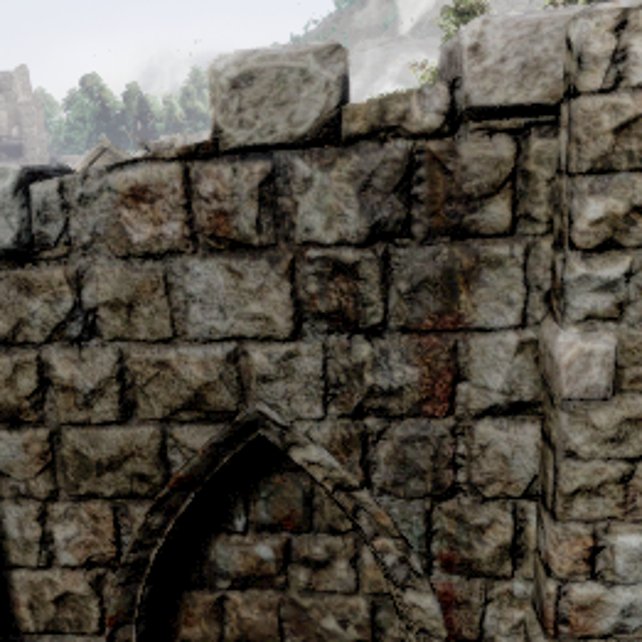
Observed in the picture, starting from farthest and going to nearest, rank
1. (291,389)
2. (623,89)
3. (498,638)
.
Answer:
(498,638) → (291,389) → (623,89)

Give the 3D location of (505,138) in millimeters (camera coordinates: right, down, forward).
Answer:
(834, -842, 4050)

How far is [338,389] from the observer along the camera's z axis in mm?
4311

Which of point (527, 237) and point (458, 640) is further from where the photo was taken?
point (458, 640)

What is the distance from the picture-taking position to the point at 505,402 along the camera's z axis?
4.31 meters

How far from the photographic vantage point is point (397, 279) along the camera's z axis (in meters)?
4.19

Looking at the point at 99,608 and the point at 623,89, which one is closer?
the point at 623,89

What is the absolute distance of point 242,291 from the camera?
4208mm

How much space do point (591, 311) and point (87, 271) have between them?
2514 millimetres

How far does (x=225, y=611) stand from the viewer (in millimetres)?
4905

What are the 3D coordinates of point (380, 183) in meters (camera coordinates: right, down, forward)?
(0.26, -0.66, 4.09)

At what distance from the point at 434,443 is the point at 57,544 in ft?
7.60

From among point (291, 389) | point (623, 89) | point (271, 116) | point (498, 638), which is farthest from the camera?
point (498, 638)

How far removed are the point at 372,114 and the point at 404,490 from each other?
6.52ft

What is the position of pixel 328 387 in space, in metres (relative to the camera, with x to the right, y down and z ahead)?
(0.02, 0.37, 4.31)

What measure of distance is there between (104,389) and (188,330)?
606 mm

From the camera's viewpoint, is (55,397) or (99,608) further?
(99,608)

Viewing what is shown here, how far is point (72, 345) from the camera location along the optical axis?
168 inches

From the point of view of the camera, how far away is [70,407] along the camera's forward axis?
4.35 meters

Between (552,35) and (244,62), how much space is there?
1.39 m

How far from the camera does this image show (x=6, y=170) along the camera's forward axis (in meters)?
4.05

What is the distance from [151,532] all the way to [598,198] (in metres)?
2.93

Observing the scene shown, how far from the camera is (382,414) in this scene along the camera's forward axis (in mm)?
4337
